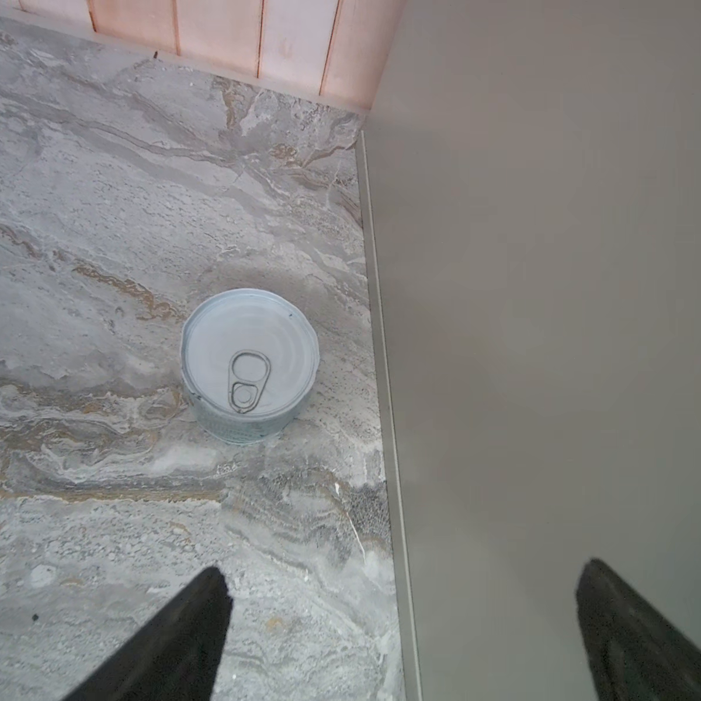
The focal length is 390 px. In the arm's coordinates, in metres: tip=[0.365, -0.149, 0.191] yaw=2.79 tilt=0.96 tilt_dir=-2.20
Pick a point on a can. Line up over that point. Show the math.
Can: at (247, 344)
Spot straight below the gripper: (293, 574)
Gap right in the picture ≈ -0.046 m
Gap up in the picture ≈ 0.111 m
Picture right, in the arm's axes = (cos(yaw), sin(yaw)) = (cos(2.79), sin(2.79)) = (-0.939, 0.344)
Picture up, in the arm's axes = (-sin(yaw), cos(yaw)) = (-0.344, -0.939)
Move = gap right · picture right + gap up · picture up = -0.046 · (-0.939, 0.344) + 0.111 · (-0.344, -0.939) = (0.005, -0.120) m
New position = tip + move = (0.365, -0.149) + (0.005, -0.120) = (0.370, -0.269) m
Length of the move = √(0.005² + (-0.120)²) = 0.120 m
Already lined up (within 0.02 m)? 0.120 ≥ 0.02, so no
